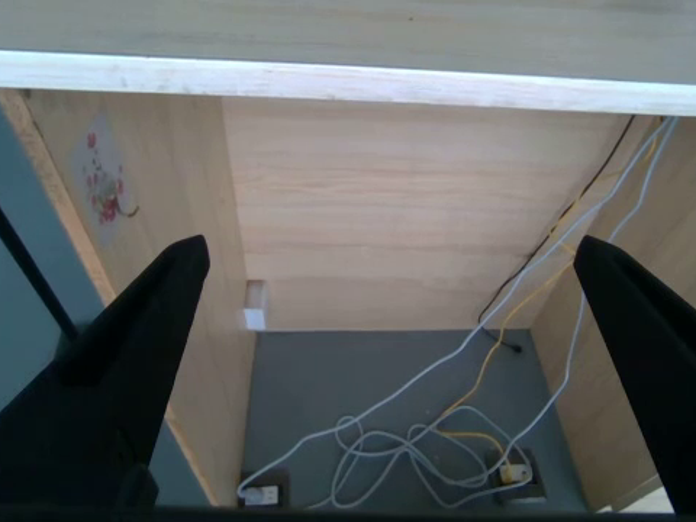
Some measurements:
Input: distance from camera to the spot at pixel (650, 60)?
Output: Approx. 228 mm
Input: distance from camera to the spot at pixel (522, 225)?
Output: Approx. 1048 mm
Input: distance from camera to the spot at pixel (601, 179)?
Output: Approx. 940 mm
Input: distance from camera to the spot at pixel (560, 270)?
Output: Approx. 1156 mm
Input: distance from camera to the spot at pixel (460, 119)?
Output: Approx. 854 mm
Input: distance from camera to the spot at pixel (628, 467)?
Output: Approx. 945 mm
